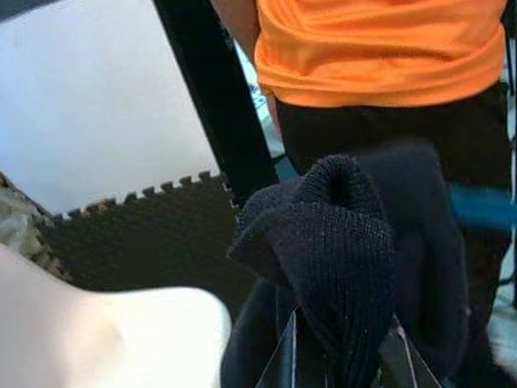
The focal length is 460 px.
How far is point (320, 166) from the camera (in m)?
0.090
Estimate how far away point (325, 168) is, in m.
0.089
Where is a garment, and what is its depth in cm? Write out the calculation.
Pixel: (349, 38)
Edges: (259, 40), (503, 40)
Span in the image = 503 - 259 = 244 px
True span ≈ 33.7 cm
Distance from the camera = focal length × true span / span in the image = 460 × 33.7 / 244 = 63.5 cm
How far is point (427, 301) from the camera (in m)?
0.110
